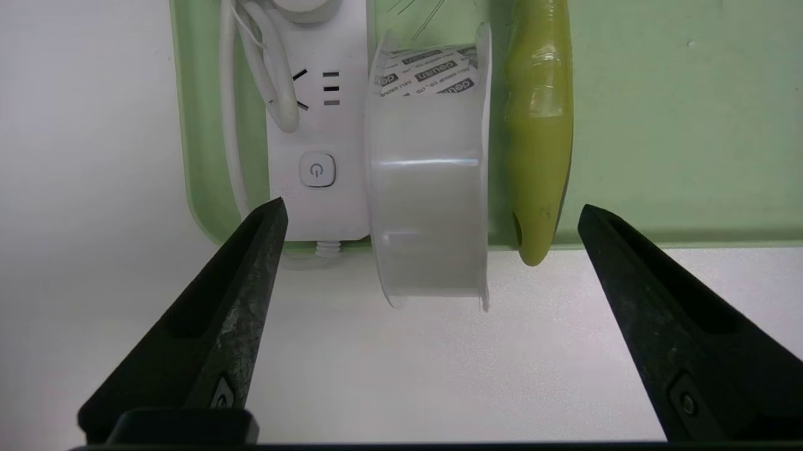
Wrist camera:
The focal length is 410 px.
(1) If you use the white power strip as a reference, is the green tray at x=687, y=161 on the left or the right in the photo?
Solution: Right.
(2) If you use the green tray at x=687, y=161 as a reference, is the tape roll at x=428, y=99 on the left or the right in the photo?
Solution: Left.
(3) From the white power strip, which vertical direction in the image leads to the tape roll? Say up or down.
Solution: Up.
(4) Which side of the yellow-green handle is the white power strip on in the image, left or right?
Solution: Left.
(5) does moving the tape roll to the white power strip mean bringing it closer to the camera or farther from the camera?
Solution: Farther.
